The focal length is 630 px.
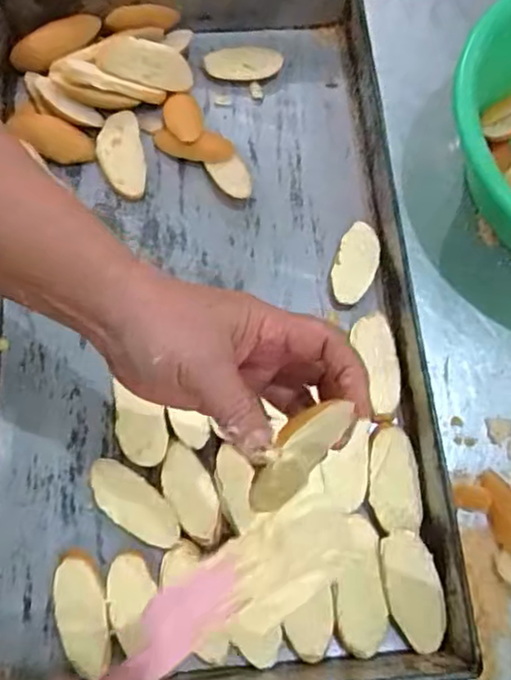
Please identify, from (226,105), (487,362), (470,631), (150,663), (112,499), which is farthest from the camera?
(226,105)

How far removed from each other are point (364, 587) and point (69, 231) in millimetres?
364

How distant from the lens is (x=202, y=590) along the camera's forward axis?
10.74 inches

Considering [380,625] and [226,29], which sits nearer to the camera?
[380,625]

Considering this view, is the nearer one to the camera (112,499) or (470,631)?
(470,631)

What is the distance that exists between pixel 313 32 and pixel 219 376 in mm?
519

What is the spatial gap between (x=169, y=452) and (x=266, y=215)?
0.245 m

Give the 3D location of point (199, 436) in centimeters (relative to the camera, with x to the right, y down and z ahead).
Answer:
(-4.7, 7.9, 53.1)

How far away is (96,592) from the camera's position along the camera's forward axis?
0.498 m

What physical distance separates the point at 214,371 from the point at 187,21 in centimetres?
50.3

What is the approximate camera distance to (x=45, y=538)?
1.702 feet

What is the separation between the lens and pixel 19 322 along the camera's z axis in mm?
561

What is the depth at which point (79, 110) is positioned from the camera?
0.611 meters

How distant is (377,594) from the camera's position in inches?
20.17

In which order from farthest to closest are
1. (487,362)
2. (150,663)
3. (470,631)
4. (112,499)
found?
(487,362) → (112,499) → (470,631) → (150,663)

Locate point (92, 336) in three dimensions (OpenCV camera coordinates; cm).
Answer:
(-8.2, -0.2, 32.0)

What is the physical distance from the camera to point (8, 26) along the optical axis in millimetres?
615

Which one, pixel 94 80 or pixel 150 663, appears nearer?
pixel 150 663

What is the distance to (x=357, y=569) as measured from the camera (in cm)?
51.0

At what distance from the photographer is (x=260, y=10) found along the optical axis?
2.089 feet

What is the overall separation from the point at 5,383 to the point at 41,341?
0.046 meters

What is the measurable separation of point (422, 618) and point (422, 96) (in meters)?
0.494

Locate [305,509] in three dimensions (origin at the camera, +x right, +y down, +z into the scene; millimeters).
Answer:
(21, 71, 276)
